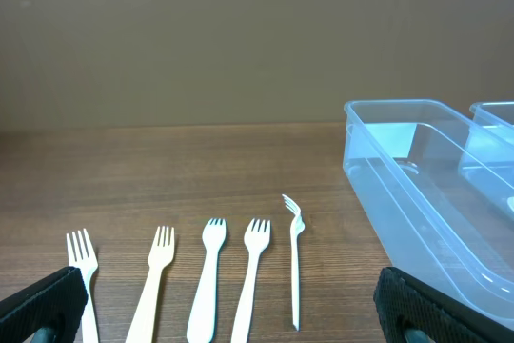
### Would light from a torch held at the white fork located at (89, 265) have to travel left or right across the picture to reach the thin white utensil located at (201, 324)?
right

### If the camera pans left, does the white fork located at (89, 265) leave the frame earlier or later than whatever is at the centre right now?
later

